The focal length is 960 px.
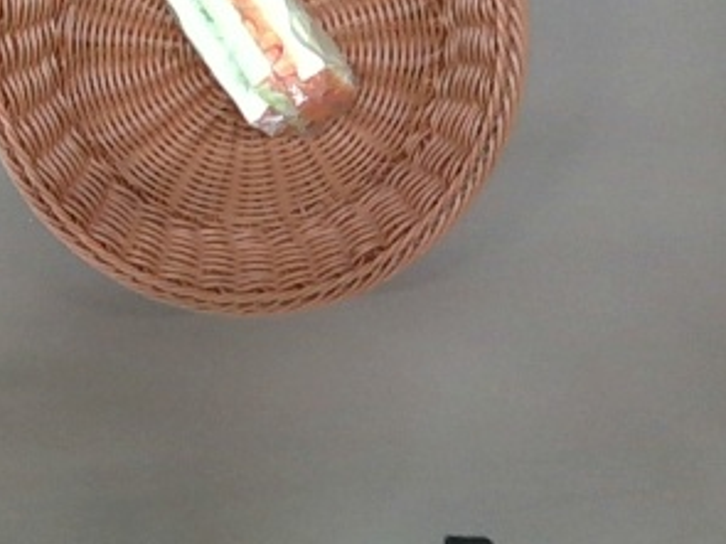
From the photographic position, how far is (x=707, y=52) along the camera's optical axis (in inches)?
22.95

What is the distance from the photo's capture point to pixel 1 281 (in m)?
0.580

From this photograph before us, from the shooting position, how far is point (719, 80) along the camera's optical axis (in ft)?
1.933

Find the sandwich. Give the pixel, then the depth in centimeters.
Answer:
[239,3], 44.8 centimeters

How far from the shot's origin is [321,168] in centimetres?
56.3

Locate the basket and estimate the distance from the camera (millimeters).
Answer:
(89, 136), 546 millimeters

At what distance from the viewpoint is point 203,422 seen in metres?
0.626

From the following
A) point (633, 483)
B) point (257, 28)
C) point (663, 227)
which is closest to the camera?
point (257, 28)

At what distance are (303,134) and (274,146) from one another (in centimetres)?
1.9

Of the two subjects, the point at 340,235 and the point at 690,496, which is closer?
the point at 340,235

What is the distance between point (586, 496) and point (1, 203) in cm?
43.2

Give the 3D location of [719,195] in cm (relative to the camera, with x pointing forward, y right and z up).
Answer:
(61.3, 21.6, 4.7)

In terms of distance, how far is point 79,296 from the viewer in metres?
0.589

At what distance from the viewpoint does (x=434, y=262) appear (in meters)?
0.607

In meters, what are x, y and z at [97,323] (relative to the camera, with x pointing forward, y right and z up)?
(0.596, -0.170, -0.033)

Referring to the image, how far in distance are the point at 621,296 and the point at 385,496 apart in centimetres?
20.3

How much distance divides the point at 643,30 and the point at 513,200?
12.2cm

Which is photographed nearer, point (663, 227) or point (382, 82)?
point (382, 82)

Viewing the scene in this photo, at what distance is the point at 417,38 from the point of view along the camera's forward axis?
0.545m
